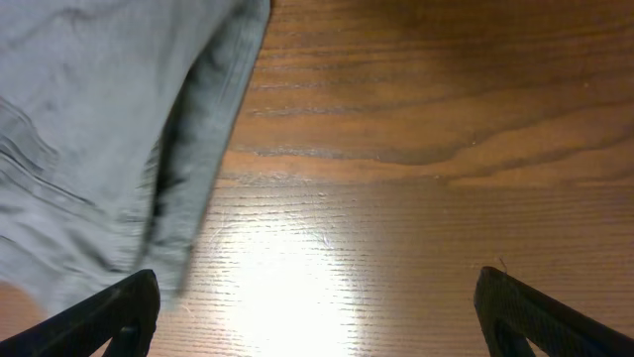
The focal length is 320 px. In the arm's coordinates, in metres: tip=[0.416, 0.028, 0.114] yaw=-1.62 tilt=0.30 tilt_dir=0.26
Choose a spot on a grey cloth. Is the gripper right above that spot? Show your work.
Grey cloth: pixel (126, 69)
Going straight down, the gripper lands at: (331, 201)
Error right in the picture ≈ -0.141 m
Error up in the picture ≈ 0.087 m
Picture right, in the arm's axes = (cos(yaw), sin(yaw)) = (cos(-1.62), sin(-1.62)) = (-0.049, -0.999)
Picture up, in the arm's axes = (-sin(yaw), cos(yaw)) = (0.999, -0.049)
Move = error right × picture right + error up × picture up = -0.141 × (-0.049, -0.999) + 0.087 × (0.999, -0.049) = (0.094, 0.137) m
Target = tip + move = (0.416, 0.028) + (0.094, 0.137) = (0.510, 0.165) m
Distance to move = √(0.094² + 0.137²) = 0.166 m
Lined up (within 0.02 m)? 0.166 ≥ 0.02, so no
